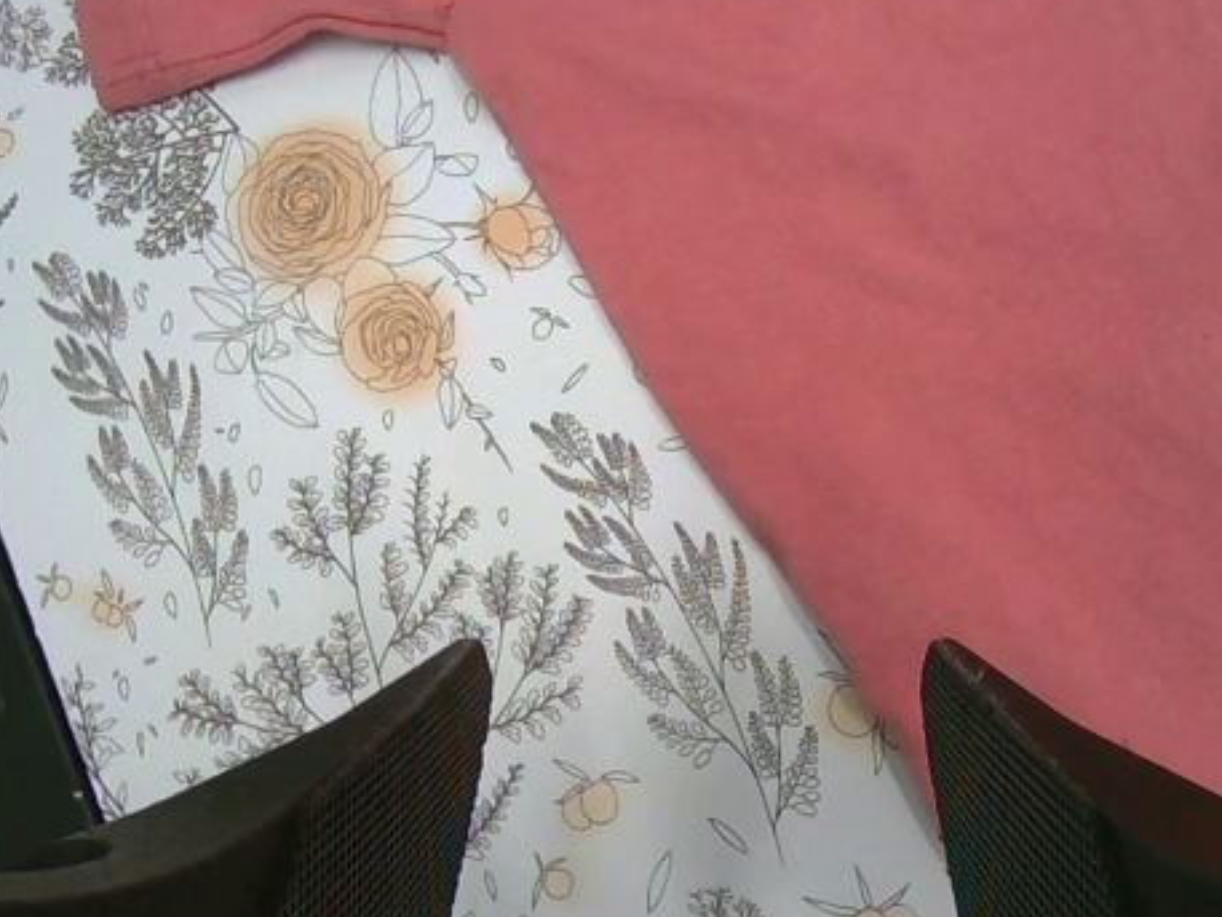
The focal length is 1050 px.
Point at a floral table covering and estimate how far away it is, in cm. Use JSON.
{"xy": [311, 418], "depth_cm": 25.3}
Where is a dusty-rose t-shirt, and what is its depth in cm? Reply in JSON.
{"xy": [1076, 244], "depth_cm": 22.7}
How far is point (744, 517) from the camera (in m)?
0.233
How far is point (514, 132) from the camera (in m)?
0.249
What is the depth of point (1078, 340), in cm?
22.5
